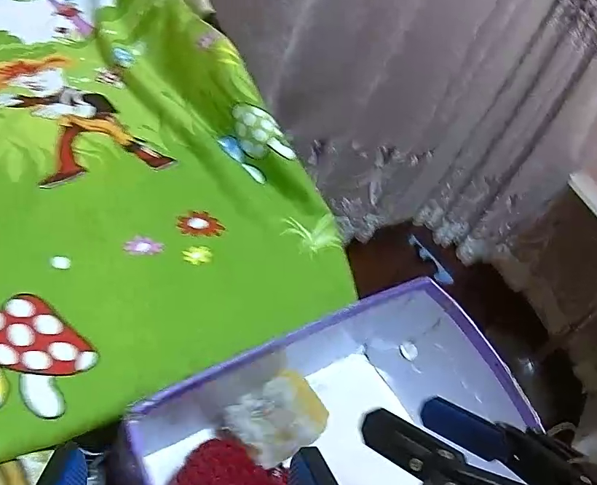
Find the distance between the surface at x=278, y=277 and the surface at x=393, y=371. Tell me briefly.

approx 8 inches

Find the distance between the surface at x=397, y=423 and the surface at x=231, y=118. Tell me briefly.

approx 12 inches

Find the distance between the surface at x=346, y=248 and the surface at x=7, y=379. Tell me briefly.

approx 54 inches

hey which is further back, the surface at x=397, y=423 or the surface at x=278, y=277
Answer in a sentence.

I think the surface at x=278, y=277.

